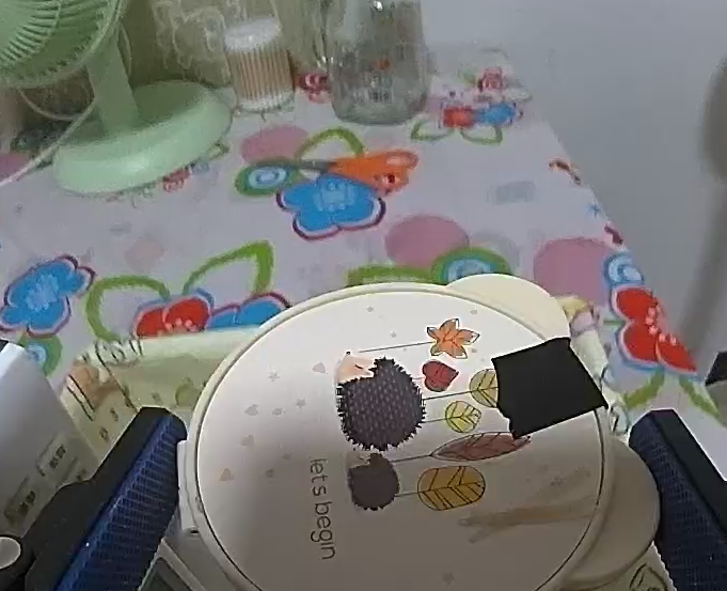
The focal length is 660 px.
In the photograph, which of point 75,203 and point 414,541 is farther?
point 75,203

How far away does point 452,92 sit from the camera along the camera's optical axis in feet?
1.872

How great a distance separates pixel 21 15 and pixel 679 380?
464mm

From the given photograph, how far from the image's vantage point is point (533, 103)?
539 mm

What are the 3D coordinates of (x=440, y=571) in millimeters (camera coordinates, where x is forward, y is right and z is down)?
(93, 11, 42)

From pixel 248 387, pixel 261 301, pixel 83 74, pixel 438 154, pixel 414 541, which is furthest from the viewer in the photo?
pixel 83 74

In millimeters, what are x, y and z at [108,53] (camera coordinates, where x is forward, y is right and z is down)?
(499, -219, -199)

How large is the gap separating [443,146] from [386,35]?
9.9cm

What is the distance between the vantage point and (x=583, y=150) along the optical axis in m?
0.737

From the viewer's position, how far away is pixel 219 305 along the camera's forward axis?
1.318 feet

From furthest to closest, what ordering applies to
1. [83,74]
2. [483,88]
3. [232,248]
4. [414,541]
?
[83,74] → [483,88] → [232,248] → [414,541]

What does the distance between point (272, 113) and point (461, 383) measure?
1.672ft

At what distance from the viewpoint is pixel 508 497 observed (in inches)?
3.95

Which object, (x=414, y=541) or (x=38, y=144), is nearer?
(x=414, y=541)

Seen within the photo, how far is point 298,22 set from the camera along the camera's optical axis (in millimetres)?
612

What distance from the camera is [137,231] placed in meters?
0.474

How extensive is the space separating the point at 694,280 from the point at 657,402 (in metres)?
0.697

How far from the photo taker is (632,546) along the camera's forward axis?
0.092 m

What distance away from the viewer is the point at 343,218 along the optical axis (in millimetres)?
451

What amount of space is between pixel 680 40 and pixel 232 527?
2.425 ft

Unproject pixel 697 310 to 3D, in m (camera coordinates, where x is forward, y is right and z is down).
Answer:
(0.952, 0.529, 0.031)

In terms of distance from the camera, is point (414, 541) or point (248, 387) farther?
point (248, 387)

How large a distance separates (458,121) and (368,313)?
434mm
